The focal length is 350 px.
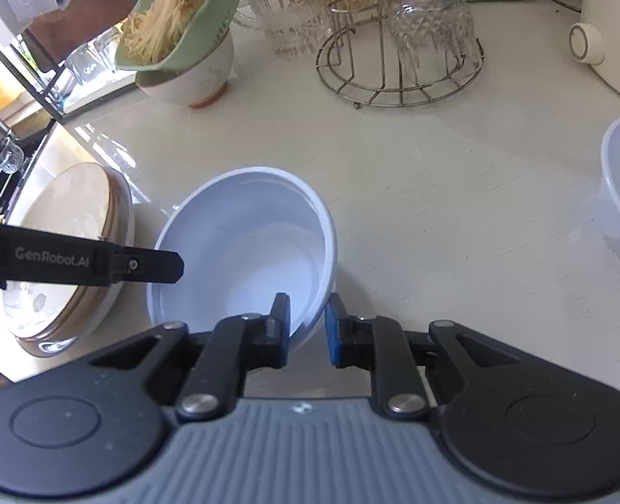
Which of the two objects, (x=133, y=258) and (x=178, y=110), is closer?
(x=133, y=258)

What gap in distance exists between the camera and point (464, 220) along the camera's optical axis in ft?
0.705

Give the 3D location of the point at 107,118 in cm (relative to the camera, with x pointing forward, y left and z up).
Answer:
(42.0, 29.3, 18.6)

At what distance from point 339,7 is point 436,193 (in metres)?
0.212

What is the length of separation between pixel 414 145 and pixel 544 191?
0.345 feet

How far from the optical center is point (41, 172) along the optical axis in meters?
0.432

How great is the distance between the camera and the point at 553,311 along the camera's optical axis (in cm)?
17.3

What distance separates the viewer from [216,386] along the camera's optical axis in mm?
65

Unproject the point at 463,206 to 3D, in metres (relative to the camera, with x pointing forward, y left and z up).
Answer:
(0.219, -0.103, 0.029)

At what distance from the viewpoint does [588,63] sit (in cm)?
23.0

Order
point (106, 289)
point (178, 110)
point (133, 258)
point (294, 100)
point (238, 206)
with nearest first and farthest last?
point (133, 258) → point (238, 206) → point (106, 289) → point (294, 100) → point (178, 110)

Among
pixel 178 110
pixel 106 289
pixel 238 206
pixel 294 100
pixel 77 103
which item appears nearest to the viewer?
pixel 238 206

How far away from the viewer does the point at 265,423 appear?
0.055 m

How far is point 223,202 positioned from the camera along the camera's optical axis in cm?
18.5

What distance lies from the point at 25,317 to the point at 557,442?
1.182ft

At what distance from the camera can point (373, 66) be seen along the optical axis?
298 mm

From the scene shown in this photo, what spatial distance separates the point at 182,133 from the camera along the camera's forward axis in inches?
13.44

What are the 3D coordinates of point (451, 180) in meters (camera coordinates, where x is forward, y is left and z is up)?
(0.230, -0.100, 0.049)

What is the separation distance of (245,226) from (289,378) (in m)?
0.095

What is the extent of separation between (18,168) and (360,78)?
76.0 centimetres

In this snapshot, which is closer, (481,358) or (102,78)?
(481,358)

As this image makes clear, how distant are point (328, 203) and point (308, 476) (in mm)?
219
